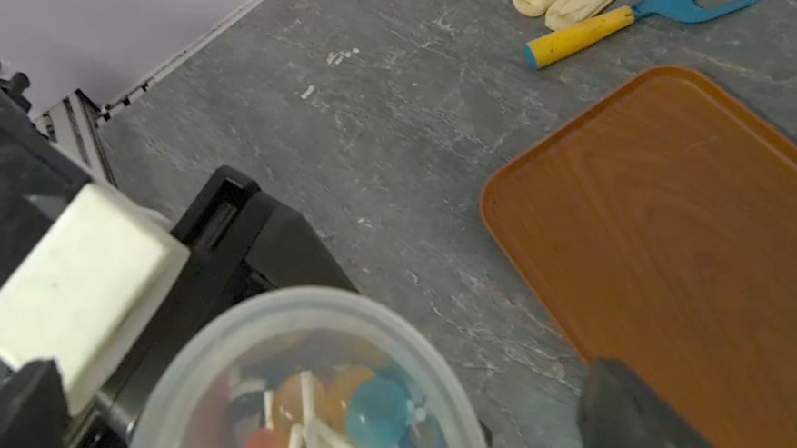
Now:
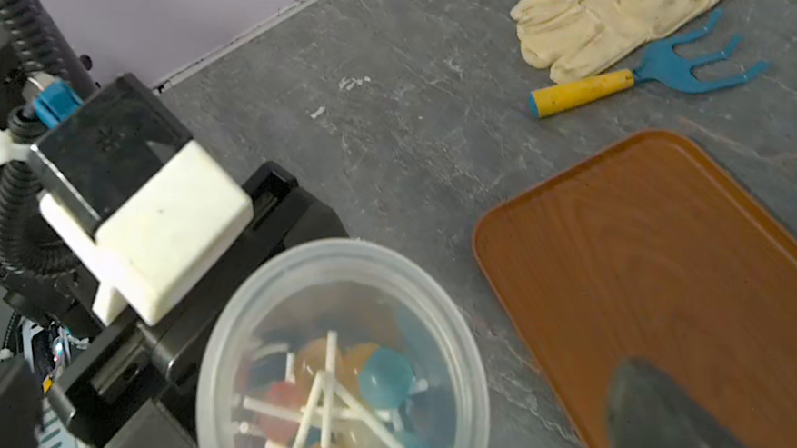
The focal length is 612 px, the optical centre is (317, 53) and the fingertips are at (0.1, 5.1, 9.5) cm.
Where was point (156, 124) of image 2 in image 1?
[39, 171]
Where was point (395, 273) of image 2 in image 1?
[354, 316]
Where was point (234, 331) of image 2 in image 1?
[168, 411]
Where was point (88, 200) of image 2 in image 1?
out of view
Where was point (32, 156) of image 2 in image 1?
out of view
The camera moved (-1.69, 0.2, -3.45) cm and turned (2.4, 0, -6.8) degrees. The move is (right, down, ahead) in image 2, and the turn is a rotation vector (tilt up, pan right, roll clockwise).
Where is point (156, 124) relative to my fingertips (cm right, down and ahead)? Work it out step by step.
In image 1: (39, 171)
Lens distortion: small
Without the rotation = (39, 171) rotated by (-2.4, 0, 6.8) degrees = (23, 164)
Disparity in x = 23 - 156 = -133 px
Pixels from centre = 23 - 317 = -294 px
Depth = (focal length * move right - pixels from centre * move ahead) / disparity = (612 * (-1.69) - (-294) * (-3.45)) / (-133) = (-1034.28 - 1014.3) / (-133) = -2048.58 / (-133) = 15.4 cm
Right of the camera ≈ -4.0 cm
Down from the camera ≈ 1.6 cm
Offset = (right, down, depth) - fingertips = (-4.0, 1.6, 15.4) - (0.1, 5.1, 9.5) = (-4.1, -3.5, 5.9) cm
Is that point where the fingertips would close? no
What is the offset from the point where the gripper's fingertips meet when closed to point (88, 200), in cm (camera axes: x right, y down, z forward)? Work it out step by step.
In image 1: out of view, so can't triangulate
Depth ≈ 14.5 cm
Right of the camera ≈ -5.4 cm
Down from the camera ≈ 3.2 cm
Offset = (right, down, depth) - fingertips = (-5.4, 3.2, 14.5) - (0.1, 5.1, 9.5) = (-5.5, -1.9, 5.0) cm
Is that point where the fingertips would close? no
